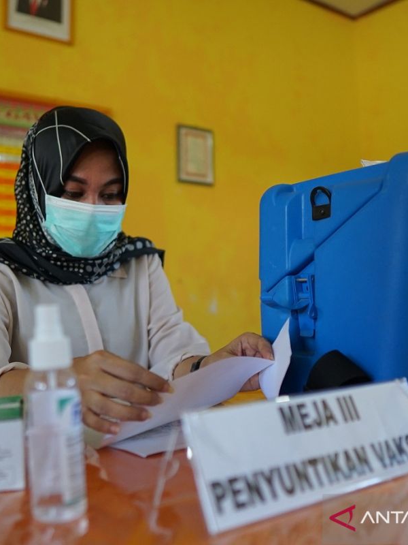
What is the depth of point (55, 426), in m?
0.44
